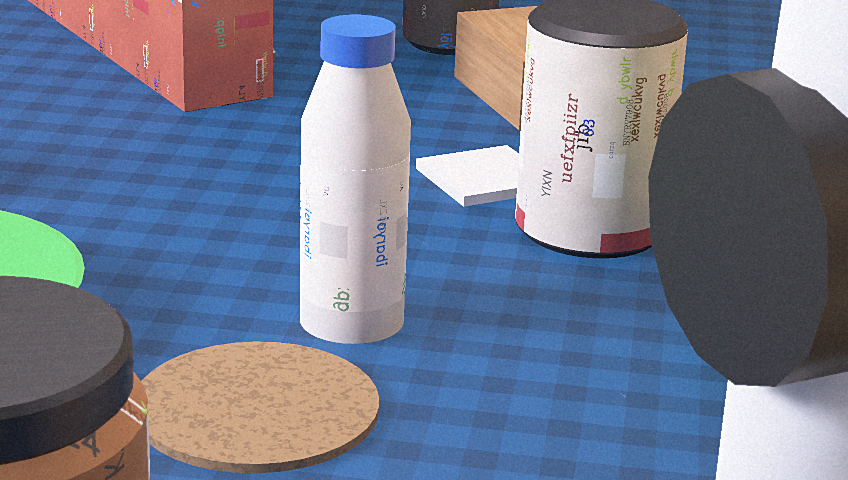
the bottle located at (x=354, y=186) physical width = 4.4 cm
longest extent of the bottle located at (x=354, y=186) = 13.7 cm
